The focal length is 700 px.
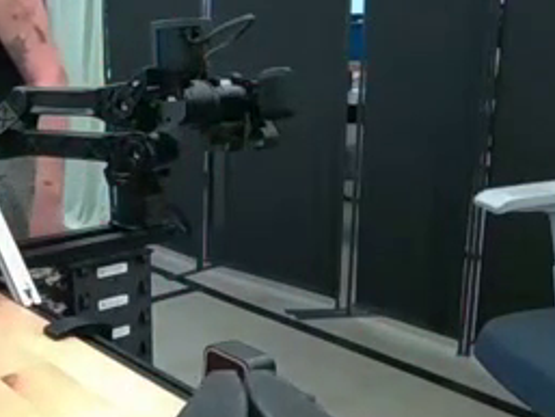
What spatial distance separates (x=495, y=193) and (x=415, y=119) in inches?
49.72

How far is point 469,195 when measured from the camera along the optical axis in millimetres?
2586

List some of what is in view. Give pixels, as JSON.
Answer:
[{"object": "person", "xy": [14, 22]}]

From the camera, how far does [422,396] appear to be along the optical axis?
2371 mm

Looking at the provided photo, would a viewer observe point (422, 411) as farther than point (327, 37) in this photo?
No

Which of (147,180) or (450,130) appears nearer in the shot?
(147,180)

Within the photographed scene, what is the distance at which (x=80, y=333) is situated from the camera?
0.623 metres

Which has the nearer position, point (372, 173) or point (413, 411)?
point (413, 411)

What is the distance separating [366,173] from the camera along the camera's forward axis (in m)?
2.899

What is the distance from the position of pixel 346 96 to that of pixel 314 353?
102.8 centimetres

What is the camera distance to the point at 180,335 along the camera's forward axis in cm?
279.8

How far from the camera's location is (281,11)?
305.9 centimetres

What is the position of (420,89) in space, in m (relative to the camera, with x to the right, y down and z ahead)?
(0.499, -0.421, 2.670)

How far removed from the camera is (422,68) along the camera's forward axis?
2652 mm

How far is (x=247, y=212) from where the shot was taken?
3429mm

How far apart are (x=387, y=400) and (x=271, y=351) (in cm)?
53.5

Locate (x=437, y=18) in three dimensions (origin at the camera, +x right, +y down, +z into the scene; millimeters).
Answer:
(536, -649, 2581)

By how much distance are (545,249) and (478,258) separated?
238 mm
